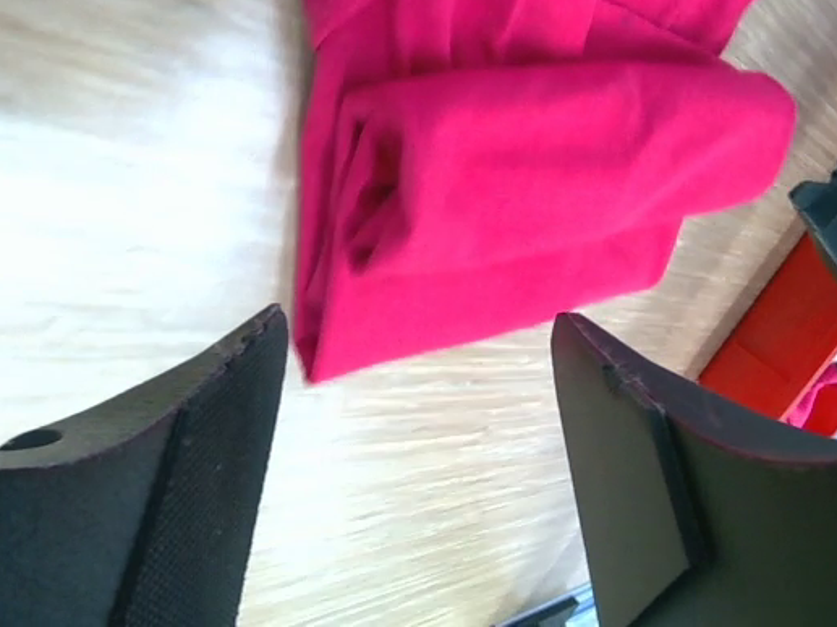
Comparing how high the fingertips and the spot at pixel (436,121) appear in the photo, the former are lower.
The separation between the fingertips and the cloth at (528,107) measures 9.3 cm.
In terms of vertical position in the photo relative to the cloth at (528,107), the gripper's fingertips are further down.
